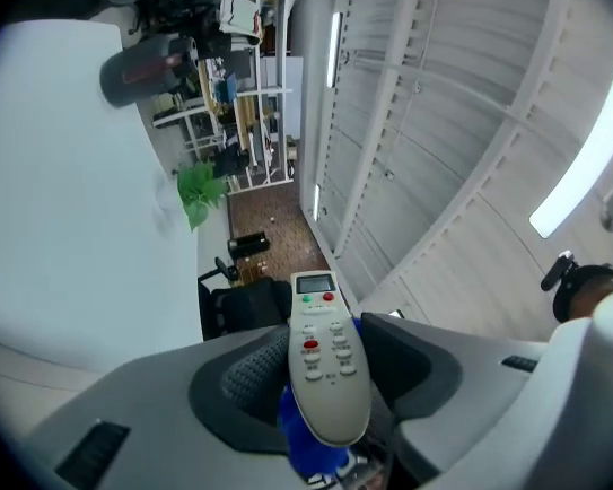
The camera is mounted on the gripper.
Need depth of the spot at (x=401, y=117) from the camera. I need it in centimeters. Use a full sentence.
The spot at (x=401, y=117) has a depth from the camera of 161 cm.
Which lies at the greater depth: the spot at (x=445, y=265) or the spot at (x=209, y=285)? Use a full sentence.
Between the spot at (x=209, y=285) and the spot at (x=445, y=265), the one that lies farther from the camera is the spot at (x=209, y=285).
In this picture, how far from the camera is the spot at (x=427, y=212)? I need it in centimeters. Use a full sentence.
The picture puts the spot at (x=427, y=212) at a depth of 180 cm.
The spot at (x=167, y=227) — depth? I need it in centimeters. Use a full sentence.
The camera depth at the spot at (x=167, y=227) is 48 cm.
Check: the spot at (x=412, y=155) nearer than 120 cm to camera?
No
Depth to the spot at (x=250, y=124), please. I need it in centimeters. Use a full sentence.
In this image, the depth of the spot at (x=250, y=124) is roughly 262 cm.
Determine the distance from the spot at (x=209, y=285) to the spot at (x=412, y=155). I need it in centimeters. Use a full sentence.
The segment joining the spot at (x=209, y=285) and the spot at (x=412, y=155) has a length of 345 cm.
